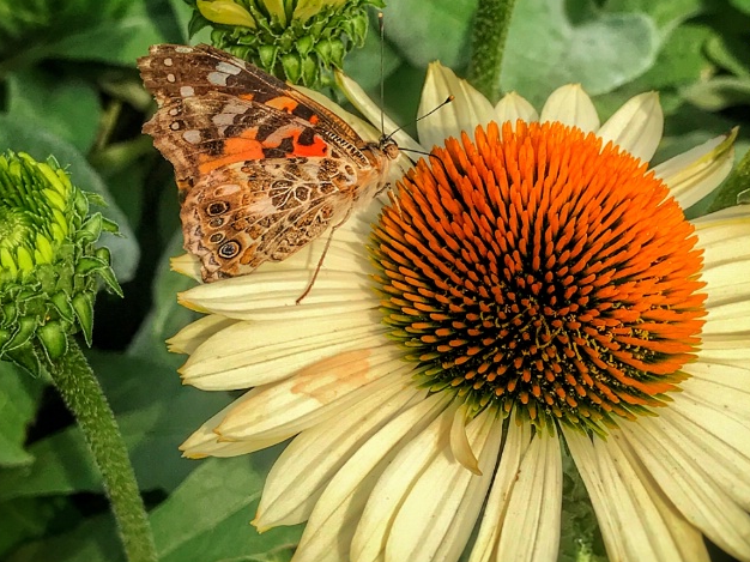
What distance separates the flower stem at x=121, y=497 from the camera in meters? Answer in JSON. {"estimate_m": 0.194}
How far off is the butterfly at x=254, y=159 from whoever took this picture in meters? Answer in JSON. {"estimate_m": 0.194}
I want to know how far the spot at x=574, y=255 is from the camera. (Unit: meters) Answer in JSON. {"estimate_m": 0.189}
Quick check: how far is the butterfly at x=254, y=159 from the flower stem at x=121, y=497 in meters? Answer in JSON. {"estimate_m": 0.044}
